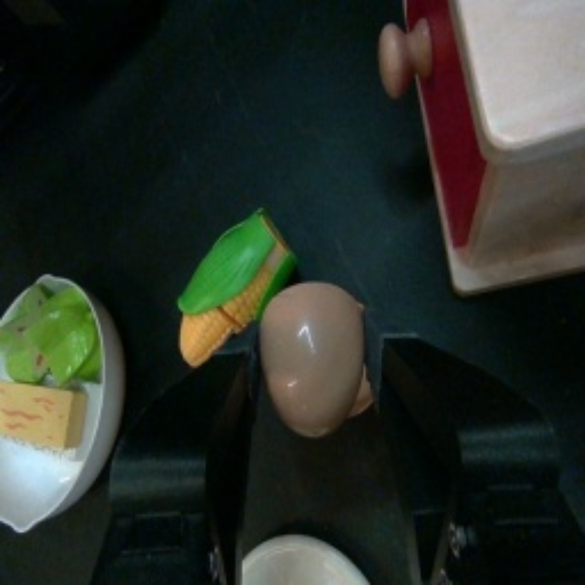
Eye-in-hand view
[request] Is the spot at 257,341 at a shallower depth than the spot at 30,110?
[reply] Yes
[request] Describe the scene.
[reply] A black gripper holds a shiny brown egg-shaped object over a dark surface. A toy corn cob with a green husk lies just beyond it, and a white bowl with green and yellow pieces sits on the left. A pale wooden box with a red front and a round knob is at the upper right.
[request] Estimate the distance between the camera and the point at 314,357.
[reply] 4.6 inches
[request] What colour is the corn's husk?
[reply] Bright green
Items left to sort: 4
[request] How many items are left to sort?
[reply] There are 4 items left to sort.
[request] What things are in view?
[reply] In view are a brown egg-shaped object, a toy corn cob, a white bowl with green and yellow pieces, a wooden box with a red front and a knob, part of another pale round object, and a black gripper.
